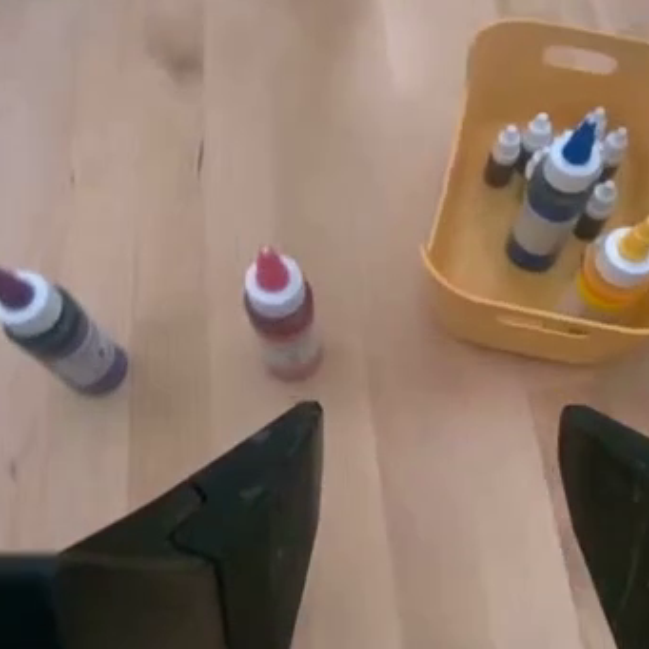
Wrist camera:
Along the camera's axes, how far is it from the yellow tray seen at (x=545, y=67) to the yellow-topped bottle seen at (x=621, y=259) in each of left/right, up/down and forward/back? right by 0.8 cm; down by 14.2 cm; back by 10.8 cm
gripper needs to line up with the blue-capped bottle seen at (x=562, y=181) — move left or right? right
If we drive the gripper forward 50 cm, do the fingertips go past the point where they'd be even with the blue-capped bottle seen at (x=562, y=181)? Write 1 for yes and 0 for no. 1
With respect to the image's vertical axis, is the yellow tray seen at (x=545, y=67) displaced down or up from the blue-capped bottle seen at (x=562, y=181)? up
